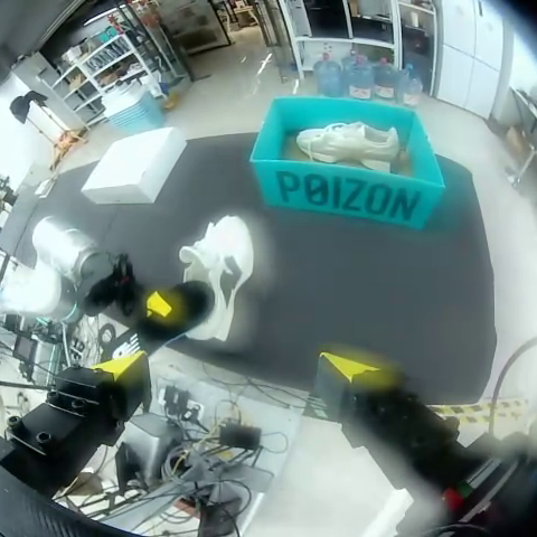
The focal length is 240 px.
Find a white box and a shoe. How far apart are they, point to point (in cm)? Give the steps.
White box: at (133, 170), depth ≈ 67.7 cm
Shoe: at (219, 260), depth ≈ 46.0 cm
Difference across the image ≈ 43.6 cm
Depth difference = 67.7 - 46.0 = 21.7 cm
Straight-line distance = sqrt(difference across the image^2 + depth difference^2) = sqrt(43.6^2 + 21.7^2) = 48.7 cm
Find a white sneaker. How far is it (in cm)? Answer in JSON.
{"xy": [359, 142], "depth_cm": 45.9}
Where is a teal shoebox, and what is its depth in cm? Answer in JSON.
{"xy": [309, 185], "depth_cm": 45.5}
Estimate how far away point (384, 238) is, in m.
0.454
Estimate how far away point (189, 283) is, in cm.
44.2
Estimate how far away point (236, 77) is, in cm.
247.9
